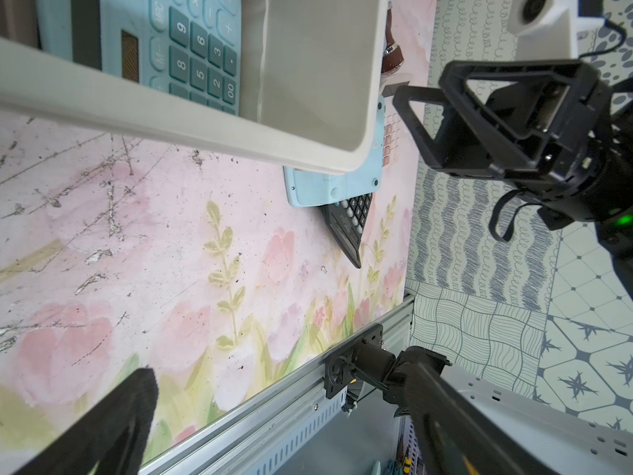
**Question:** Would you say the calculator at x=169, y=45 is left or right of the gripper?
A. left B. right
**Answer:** A

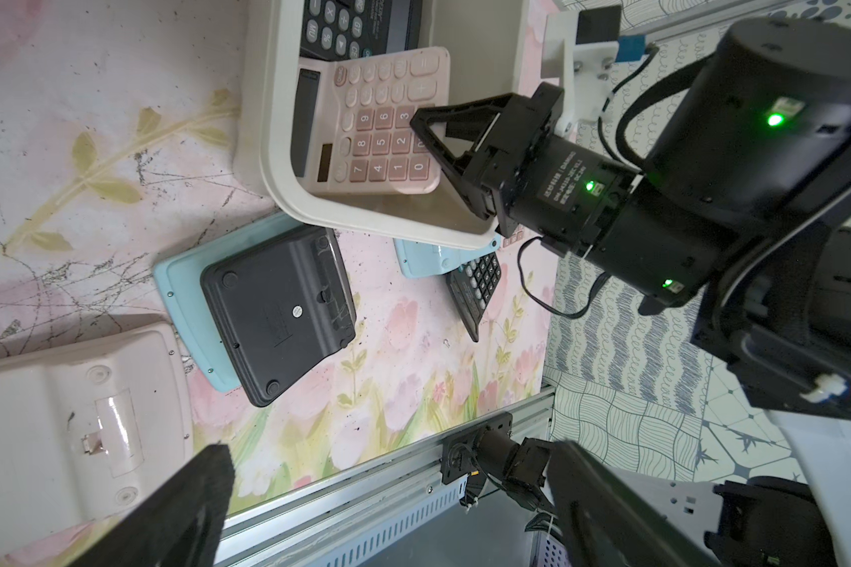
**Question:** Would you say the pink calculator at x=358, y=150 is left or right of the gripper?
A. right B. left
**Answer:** B

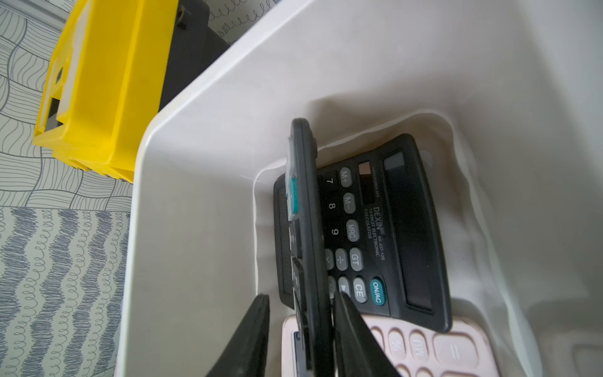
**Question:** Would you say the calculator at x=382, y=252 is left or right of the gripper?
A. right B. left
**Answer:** A

